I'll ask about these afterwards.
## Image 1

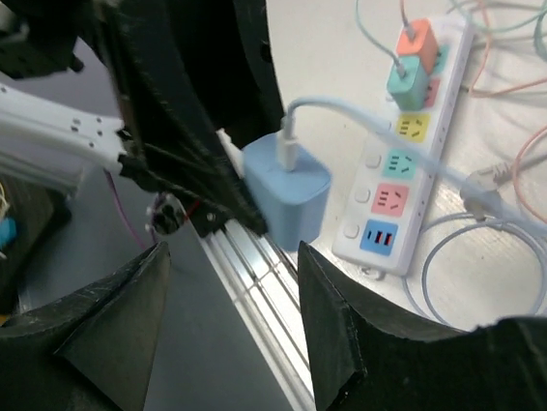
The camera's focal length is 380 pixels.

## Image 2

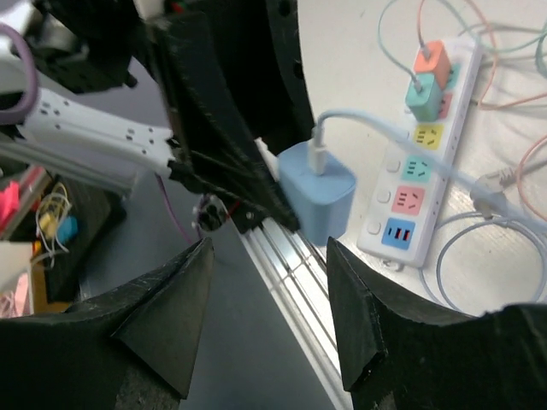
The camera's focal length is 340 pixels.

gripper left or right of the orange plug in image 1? left
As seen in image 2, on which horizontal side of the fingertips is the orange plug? right
